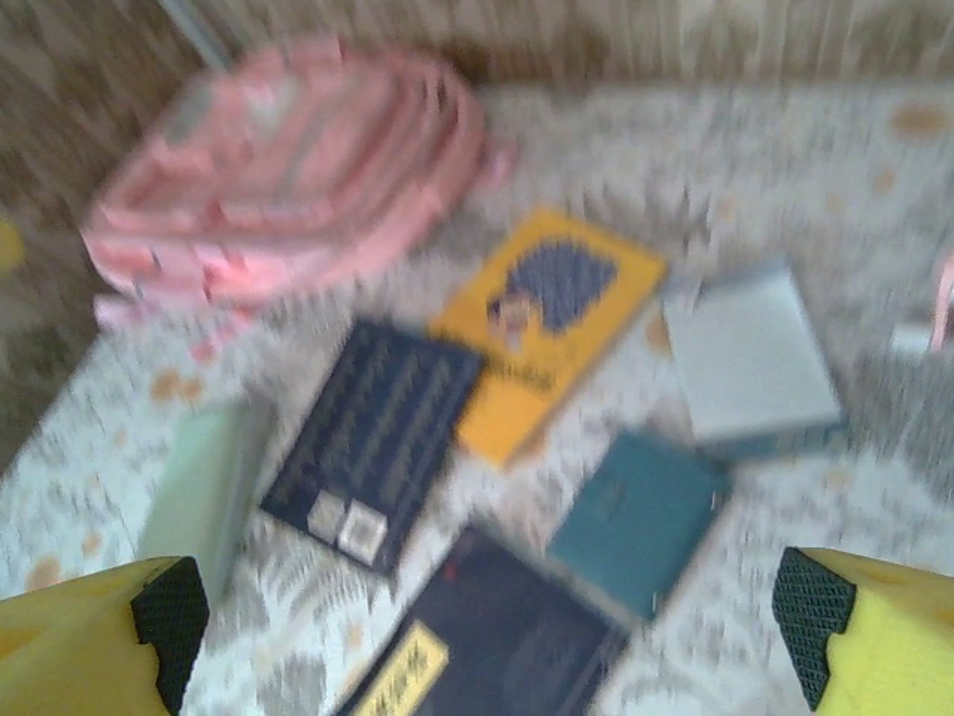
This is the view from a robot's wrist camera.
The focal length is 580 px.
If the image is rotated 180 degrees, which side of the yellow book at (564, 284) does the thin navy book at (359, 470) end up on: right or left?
right
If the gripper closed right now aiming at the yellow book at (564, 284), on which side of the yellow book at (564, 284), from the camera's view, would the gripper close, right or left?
left
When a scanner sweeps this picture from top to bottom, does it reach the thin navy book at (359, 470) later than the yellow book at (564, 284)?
yes
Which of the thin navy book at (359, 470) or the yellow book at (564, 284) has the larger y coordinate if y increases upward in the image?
the yellow book
